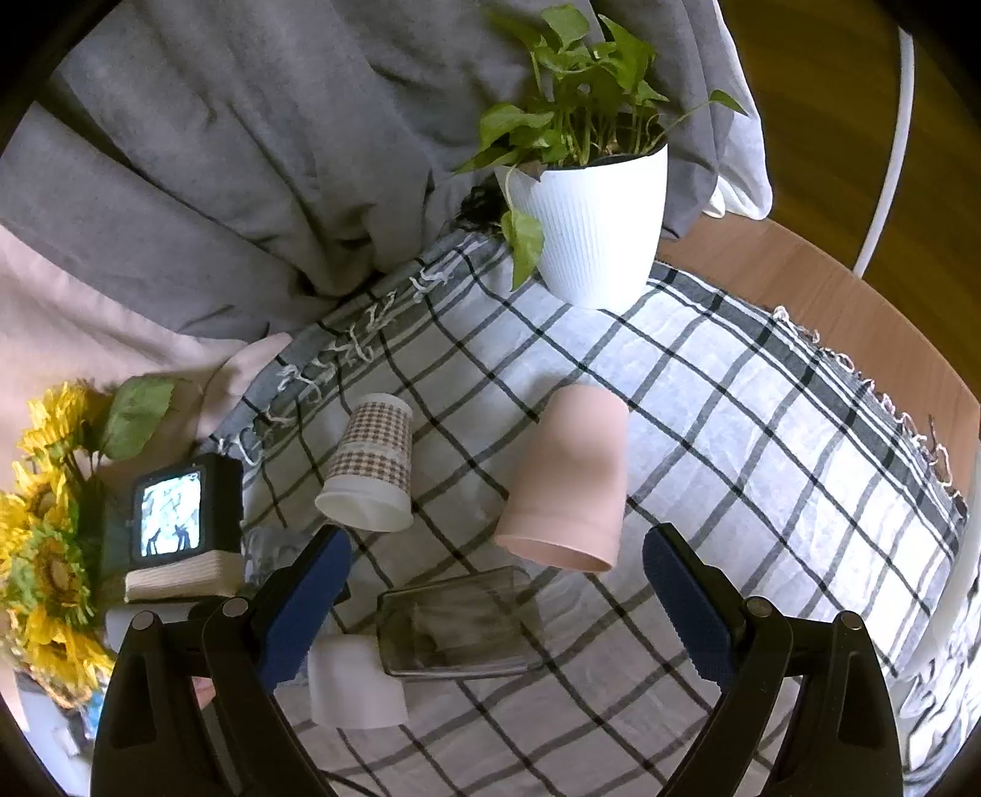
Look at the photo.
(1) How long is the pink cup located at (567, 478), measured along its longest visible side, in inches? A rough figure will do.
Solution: 5 in.
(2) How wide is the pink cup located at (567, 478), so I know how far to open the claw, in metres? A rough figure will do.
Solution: 0.07 m.
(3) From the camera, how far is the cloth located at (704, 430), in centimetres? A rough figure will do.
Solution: 25 cm.
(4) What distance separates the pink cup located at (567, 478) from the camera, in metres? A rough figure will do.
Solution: 0.20 m.
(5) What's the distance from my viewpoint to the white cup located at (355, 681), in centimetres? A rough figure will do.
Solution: 18 cm.
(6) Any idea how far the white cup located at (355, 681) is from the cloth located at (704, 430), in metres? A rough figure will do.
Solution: 0.30 m.
